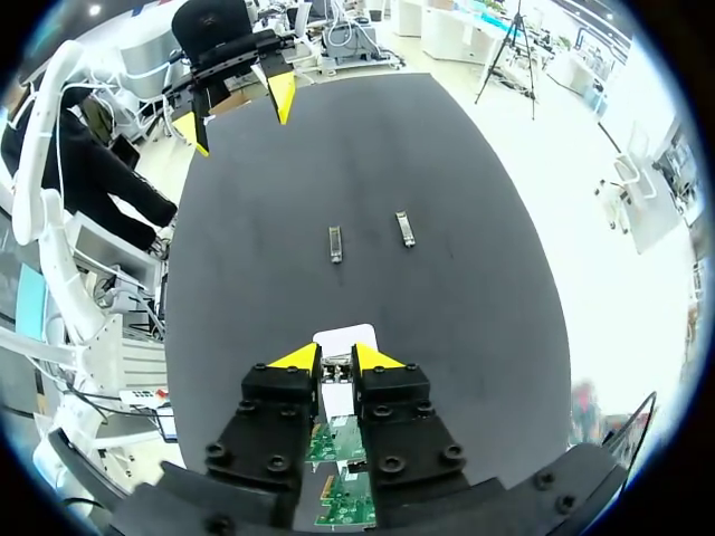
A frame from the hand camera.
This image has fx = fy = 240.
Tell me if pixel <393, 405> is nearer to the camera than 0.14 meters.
yes

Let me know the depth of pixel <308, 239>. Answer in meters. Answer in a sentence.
The estimated depth of pixel <308, 239> from the camera is 0.350 meters.

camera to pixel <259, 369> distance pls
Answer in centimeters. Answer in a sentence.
In this image, the depth of pixel <259, 369> is roughly 8.6 centimeters.

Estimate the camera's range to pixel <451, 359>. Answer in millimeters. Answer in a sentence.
The depth of pixel <451, 359> is 264 millimeters.

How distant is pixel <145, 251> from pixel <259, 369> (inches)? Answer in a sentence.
The real-world distance between pixel <259, 369> and pixel <145, 251> is approximately 67.3 inches.

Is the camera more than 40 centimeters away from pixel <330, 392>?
no

